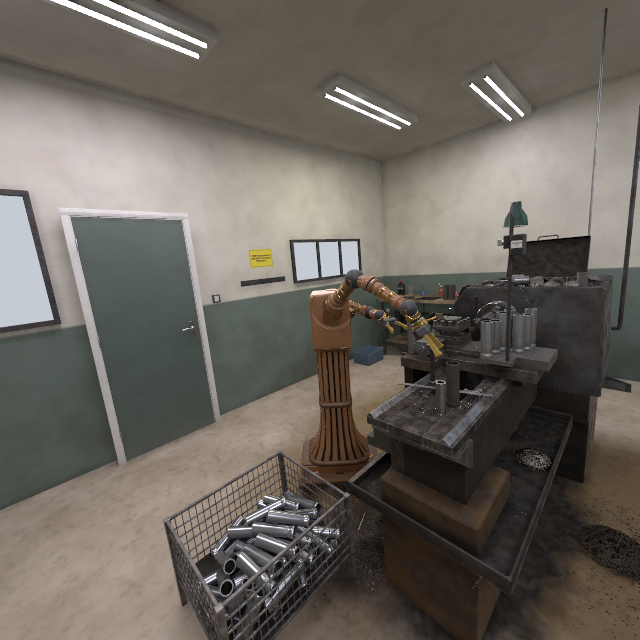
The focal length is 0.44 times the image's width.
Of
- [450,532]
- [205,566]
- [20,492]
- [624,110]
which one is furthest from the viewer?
[624,110]

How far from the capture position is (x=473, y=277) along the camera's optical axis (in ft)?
13.554

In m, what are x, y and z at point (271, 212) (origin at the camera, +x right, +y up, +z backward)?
(-0.560, 1.242, -3.469)

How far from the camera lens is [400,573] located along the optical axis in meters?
1.347

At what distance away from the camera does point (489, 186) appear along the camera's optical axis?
3790mm

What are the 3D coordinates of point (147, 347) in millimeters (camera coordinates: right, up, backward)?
(-1484, -237, -2583)

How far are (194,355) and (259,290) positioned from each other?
1.018 meters

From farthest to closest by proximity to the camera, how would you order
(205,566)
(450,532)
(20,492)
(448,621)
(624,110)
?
1. (624,110)
2. (20,492)
3. (205,566)
4. (448,621)
5. (450,532)

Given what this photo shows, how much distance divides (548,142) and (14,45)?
4656 millimetres

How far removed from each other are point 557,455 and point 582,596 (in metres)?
0.560

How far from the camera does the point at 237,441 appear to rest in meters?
2.704

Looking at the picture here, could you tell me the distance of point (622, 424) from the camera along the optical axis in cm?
246.1

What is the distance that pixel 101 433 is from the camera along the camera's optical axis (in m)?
2.491

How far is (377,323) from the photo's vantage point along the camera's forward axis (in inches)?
200.06

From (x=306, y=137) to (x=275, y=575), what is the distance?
4.011 m

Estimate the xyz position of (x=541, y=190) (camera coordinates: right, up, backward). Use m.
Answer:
(2.530, 1.479, -3.430)

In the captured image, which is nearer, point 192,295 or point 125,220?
point 125,220

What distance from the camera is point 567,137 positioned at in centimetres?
319.2

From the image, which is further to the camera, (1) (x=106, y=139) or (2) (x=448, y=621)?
(1) (x=106, y=139)

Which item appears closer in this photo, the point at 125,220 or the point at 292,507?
the point at 292,507

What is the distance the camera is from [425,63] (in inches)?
94.64

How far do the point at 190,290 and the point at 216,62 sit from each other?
69.69 inches

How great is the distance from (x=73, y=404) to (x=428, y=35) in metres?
3.782
